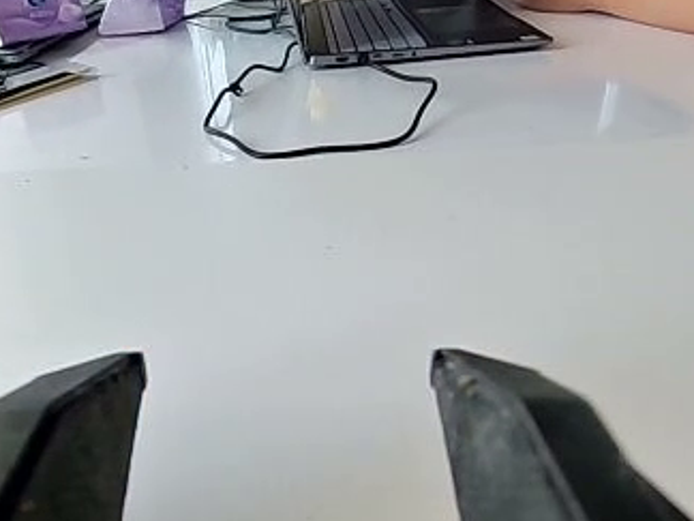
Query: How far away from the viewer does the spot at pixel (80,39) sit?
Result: 33.6 in.
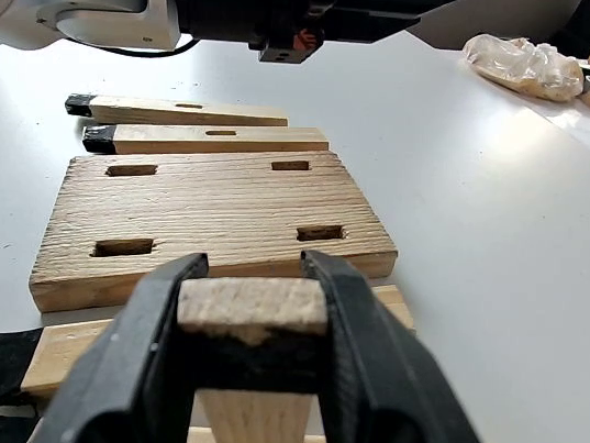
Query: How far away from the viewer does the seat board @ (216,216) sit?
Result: 9.0 in.
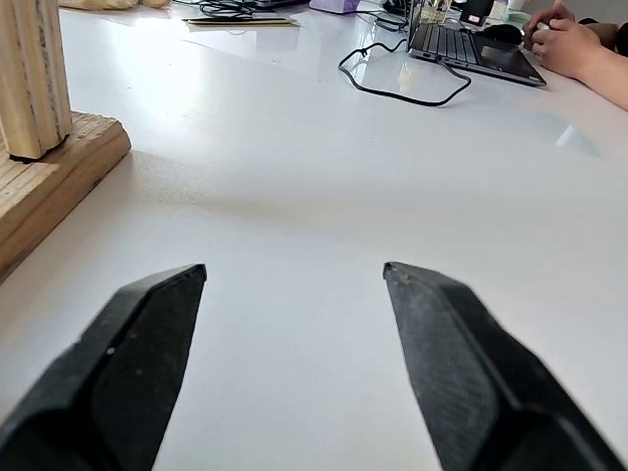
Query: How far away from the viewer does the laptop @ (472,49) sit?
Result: 24.8 in.
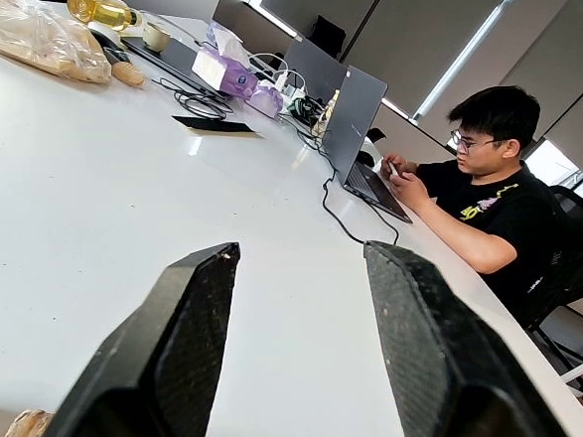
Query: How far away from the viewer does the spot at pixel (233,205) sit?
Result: 15.6 in.
